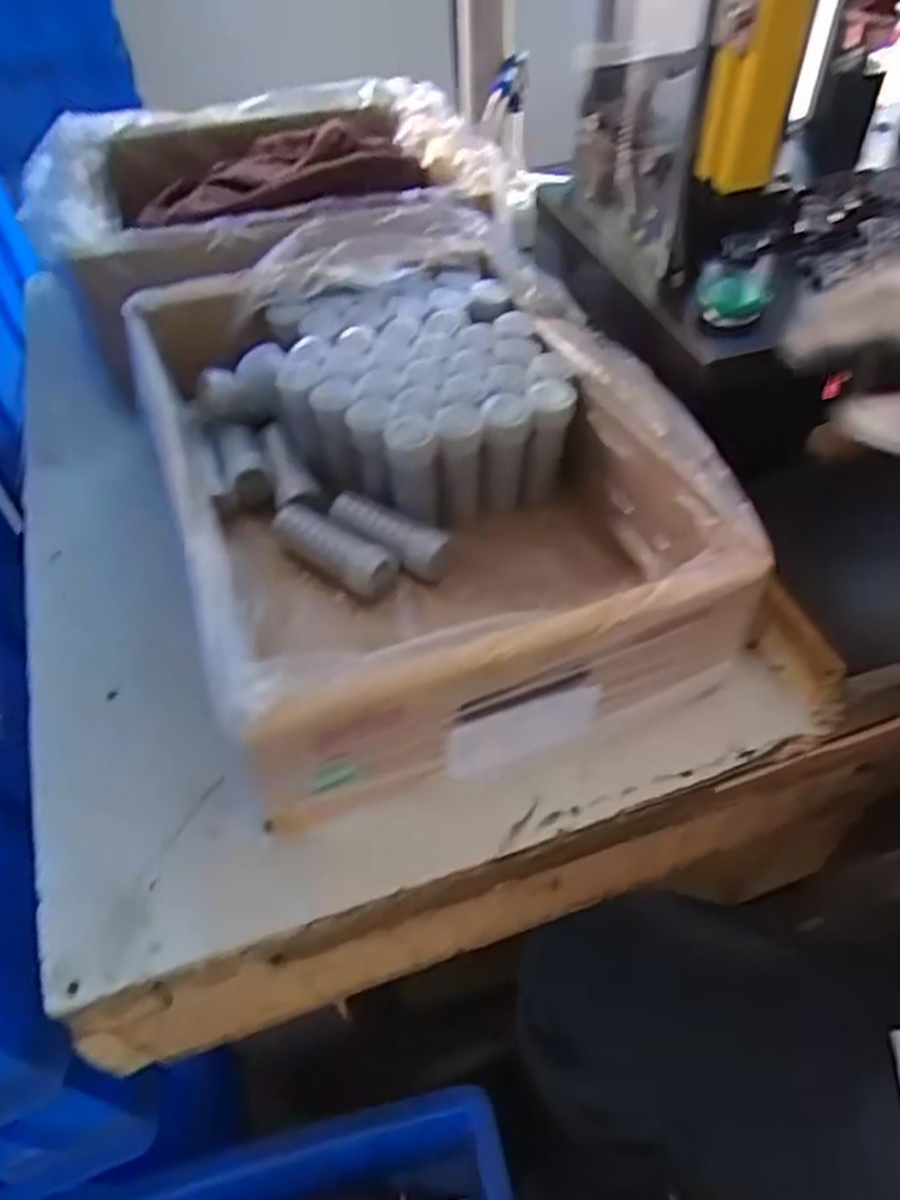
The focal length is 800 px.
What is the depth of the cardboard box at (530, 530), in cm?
50.0
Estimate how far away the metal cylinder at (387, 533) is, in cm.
50.8
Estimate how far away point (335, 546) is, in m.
0.490
